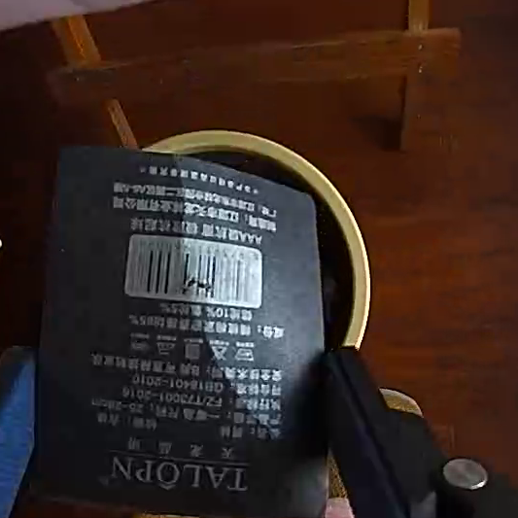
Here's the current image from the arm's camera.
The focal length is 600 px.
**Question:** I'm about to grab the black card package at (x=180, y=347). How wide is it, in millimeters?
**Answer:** ~53mm

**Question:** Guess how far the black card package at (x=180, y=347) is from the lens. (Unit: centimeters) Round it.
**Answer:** ~10cm

